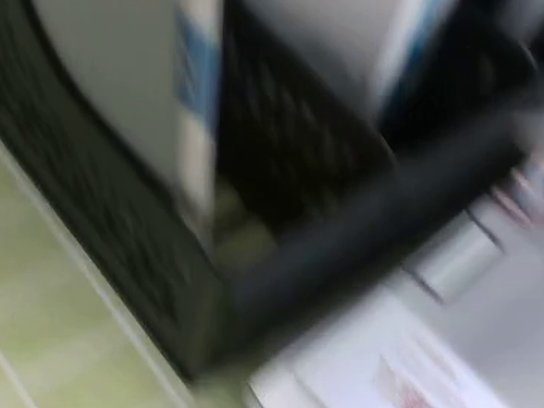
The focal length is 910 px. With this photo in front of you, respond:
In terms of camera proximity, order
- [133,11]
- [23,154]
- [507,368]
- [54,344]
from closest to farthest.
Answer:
[133,11]
[507,368]
[54,344]
[23,154]

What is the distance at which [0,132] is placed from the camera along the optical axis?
45.9 cm

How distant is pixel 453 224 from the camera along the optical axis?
1.314ft

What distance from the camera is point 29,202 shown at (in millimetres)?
446

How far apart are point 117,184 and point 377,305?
0.376ft

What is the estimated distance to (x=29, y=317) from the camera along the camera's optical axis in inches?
16.14

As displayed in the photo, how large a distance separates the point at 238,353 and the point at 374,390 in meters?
0.068

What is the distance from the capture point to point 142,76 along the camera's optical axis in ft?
0.881

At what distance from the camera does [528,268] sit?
0.389 meters

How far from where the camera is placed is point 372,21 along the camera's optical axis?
340mm

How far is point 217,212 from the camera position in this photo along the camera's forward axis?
46.1 cm

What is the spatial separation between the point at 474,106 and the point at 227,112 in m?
0.119

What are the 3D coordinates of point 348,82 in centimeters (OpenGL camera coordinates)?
(3.2, 5.1, -37.8)

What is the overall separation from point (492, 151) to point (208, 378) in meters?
0.158

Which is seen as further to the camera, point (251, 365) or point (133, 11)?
point (251, 365)

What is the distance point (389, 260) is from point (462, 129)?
7.3cm

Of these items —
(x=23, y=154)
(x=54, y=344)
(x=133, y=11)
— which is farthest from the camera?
(x=23, y=154)

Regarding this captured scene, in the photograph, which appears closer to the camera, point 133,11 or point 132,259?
point 133,11

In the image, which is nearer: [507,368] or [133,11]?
[133,11]

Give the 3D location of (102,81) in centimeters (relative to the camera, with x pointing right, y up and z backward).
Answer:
(-5.8, 4.2, -30.7)

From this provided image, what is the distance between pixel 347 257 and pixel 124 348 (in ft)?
0.355

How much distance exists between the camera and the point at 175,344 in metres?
0.390

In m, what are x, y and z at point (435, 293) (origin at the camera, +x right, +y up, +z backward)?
(0.067, -0.037, -0.376)
